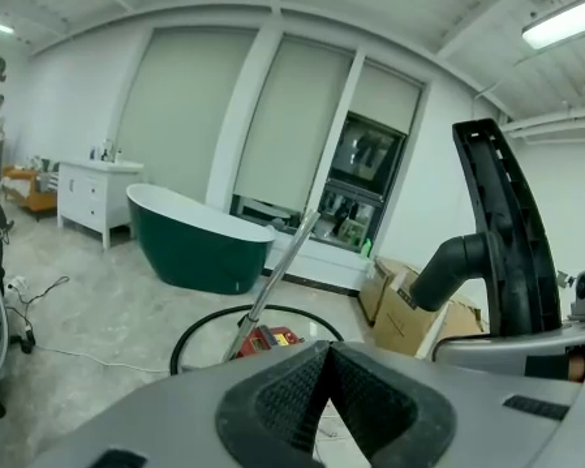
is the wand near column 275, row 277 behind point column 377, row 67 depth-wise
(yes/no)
No
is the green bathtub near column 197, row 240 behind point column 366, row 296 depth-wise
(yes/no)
No
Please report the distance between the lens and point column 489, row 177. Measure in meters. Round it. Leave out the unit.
0.11
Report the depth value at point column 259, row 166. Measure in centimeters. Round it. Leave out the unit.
197
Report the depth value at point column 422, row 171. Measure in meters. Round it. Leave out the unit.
1.69
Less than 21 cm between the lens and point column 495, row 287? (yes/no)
Yes
